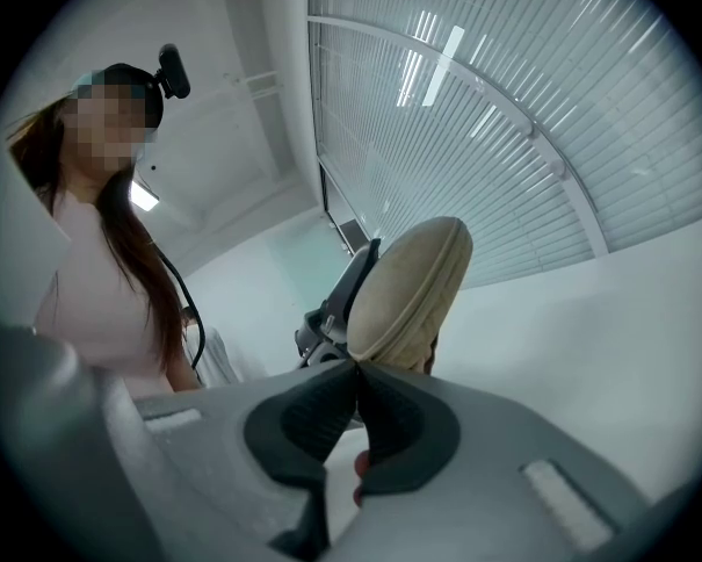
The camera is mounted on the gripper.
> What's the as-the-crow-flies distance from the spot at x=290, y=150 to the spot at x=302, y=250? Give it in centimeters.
166.7
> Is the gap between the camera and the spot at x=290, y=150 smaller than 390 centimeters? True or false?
true
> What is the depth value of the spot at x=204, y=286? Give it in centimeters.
213.7
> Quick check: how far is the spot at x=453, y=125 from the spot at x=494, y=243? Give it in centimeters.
35.5
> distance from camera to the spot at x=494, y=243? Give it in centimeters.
41.4
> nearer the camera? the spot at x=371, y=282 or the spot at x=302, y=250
spot at x=371, y=282
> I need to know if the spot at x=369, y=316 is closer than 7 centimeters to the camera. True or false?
false
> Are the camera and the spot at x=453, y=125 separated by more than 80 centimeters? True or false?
false
